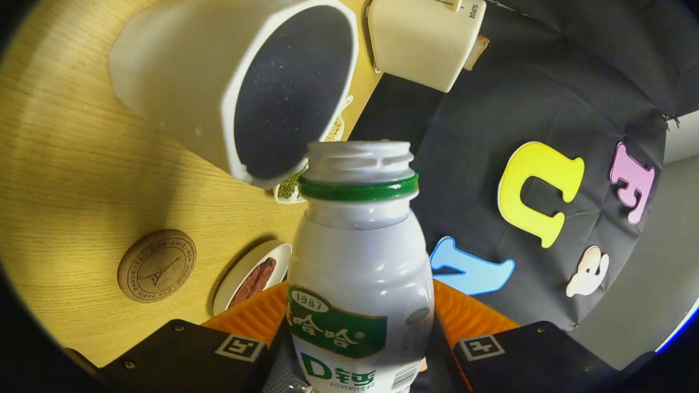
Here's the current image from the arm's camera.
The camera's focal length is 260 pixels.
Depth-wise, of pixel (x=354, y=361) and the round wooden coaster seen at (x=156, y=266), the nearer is pixel (x=354, y=361).
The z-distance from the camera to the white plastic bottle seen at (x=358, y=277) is 0.075 meters.
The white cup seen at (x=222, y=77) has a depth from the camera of 0.064 meters.
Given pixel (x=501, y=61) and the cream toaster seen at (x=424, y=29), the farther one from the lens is pixel (x=501, y=61).
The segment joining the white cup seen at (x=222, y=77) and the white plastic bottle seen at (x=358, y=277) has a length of 0.080 meters.
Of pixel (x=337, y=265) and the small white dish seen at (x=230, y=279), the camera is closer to pixel (x=337, y=265).
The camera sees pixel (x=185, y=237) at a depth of 0.228 meters.
